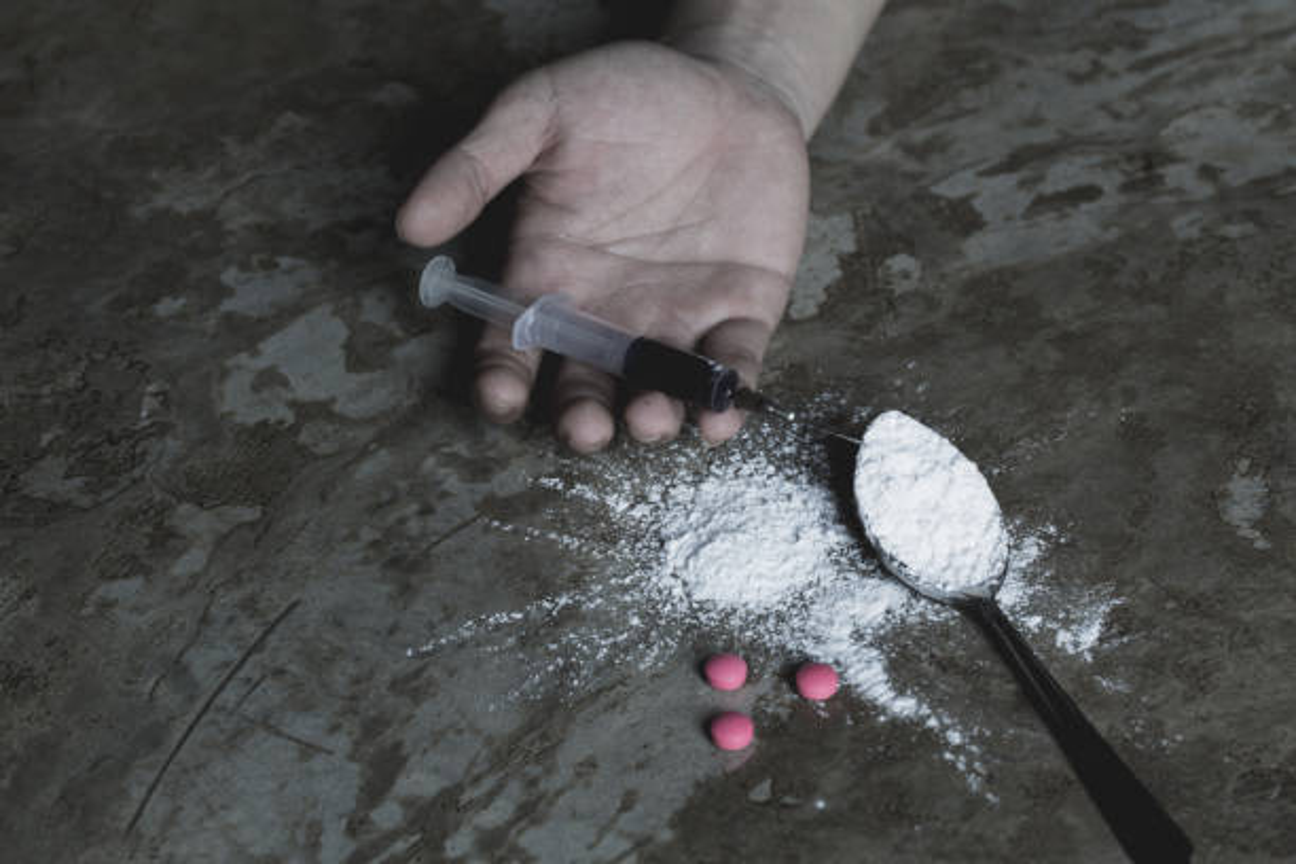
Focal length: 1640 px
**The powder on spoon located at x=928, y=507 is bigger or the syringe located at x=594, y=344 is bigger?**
the syringe

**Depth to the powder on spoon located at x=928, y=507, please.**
around 0.483 metres

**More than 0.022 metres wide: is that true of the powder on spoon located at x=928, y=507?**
yes

